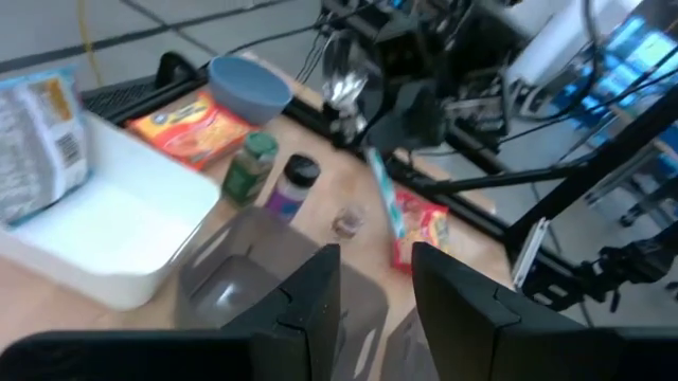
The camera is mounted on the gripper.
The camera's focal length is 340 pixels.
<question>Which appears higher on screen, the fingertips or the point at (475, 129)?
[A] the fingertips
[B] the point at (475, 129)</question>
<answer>[B] the point at (475, 129)</answer>
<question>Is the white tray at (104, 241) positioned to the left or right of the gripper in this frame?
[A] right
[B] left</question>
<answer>[B] left</answer>
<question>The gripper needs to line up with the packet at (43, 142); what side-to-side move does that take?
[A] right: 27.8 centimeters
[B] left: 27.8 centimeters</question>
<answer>[B] left: 27.8 centimeters</answer>
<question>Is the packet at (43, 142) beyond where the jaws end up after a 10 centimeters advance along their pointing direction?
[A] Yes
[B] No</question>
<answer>[A] Yes</answer>
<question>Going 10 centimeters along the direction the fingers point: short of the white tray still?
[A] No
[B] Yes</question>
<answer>[B] Yes</answer>
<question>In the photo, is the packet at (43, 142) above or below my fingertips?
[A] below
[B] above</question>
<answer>[B] above</answer>
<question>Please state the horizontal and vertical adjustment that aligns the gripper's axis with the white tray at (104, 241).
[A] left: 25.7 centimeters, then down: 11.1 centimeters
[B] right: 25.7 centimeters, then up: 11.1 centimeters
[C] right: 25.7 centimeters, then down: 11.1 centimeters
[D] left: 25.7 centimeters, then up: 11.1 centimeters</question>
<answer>[A] left: 25.7 centimeters, then down: 11.1 centimeters</answer>
